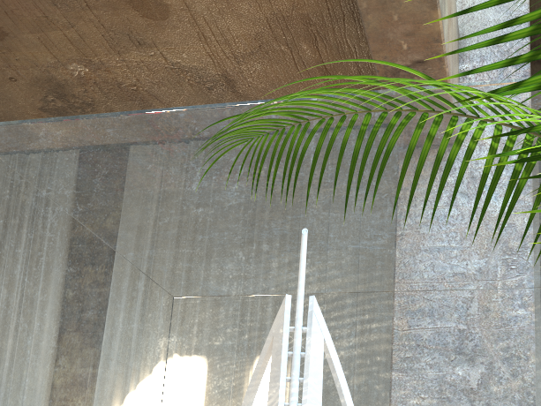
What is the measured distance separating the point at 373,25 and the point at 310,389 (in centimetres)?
3430

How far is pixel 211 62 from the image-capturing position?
4.81m

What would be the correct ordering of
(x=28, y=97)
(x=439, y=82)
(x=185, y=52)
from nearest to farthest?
(x=439, y=82)
(x=185, y=52)
(x=28, y=97)

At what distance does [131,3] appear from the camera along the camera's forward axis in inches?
174

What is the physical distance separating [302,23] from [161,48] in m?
0.86

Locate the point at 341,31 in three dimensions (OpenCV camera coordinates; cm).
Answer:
(40, -91, 444)

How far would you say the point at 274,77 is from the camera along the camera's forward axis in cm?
487

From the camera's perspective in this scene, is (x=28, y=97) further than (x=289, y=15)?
Yes

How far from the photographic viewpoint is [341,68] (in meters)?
4.73

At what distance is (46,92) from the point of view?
207 inches

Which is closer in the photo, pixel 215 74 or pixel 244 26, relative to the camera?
pixel 244 26

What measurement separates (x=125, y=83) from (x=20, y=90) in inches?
28.1

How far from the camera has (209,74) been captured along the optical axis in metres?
4.92

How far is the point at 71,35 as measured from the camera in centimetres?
472

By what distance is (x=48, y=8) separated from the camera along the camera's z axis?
4.53 metres

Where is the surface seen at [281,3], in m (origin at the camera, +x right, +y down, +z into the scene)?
(0.07, -1.01, 4.30)

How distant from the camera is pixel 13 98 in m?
5.37

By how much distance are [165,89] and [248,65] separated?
0.61m

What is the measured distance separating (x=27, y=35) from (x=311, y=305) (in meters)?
33.0

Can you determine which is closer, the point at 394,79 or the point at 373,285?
the point at 394,79

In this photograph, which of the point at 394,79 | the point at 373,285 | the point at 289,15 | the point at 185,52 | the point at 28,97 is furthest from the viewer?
the point at 373,285

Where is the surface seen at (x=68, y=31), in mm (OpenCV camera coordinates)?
(-1112, -926, 4688)

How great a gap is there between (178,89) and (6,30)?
100cm
